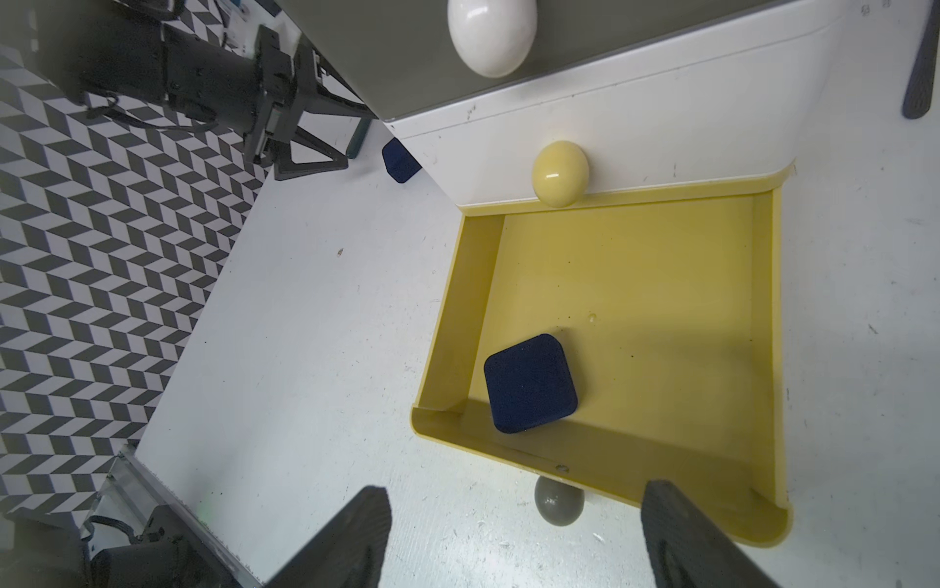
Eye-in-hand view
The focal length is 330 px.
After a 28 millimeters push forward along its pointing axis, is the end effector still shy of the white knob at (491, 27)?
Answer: yes
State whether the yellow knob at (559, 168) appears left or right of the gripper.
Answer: right
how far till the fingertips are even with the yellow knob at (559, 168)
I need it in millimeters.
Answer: approx. 105 millimeters
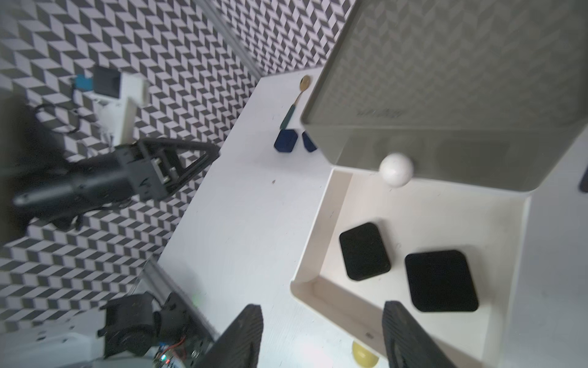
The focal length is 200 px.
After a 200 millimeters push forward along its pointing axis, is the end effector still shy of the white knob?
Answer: no
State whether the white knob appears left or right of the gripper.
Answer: right
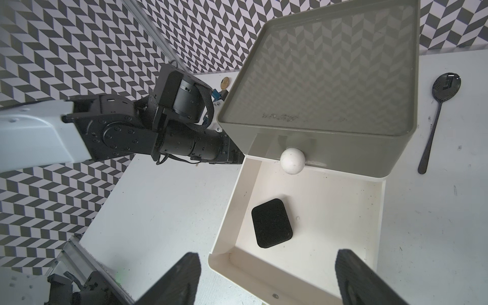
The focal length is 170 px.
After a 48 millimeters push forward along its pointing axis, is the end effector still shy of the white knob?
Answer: yes
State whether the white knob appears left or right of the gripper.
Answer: right
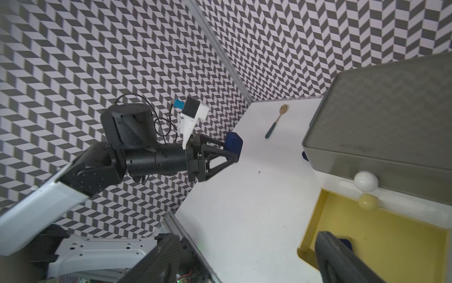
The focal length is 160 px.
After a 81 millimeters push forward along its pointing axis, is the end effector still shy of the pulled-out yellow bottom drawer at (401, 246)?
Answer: yes
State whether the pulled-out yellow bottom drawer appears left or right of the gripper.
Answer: right
